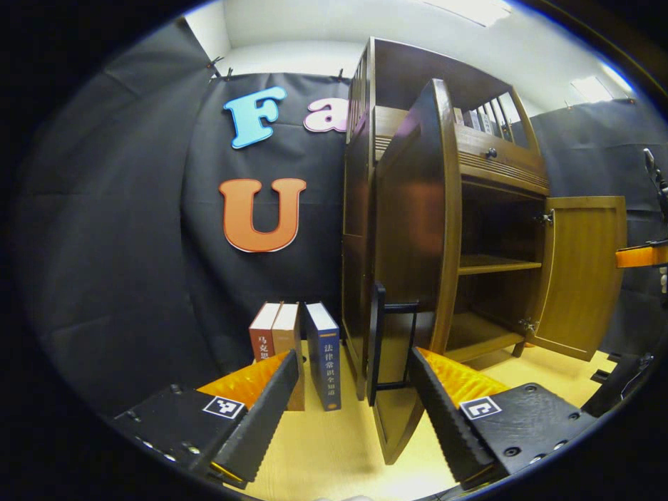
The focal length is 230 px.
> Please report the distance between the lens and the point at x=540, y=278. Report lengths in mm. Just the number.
458
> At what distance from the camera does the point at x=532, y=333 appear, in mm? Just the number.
454
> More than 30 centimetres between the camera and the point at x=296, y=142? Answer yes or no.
yes
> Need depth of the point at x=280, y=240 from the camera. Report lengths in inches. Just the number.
31.3
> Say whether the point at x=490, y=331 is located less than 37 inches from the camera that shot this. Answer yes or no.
yes
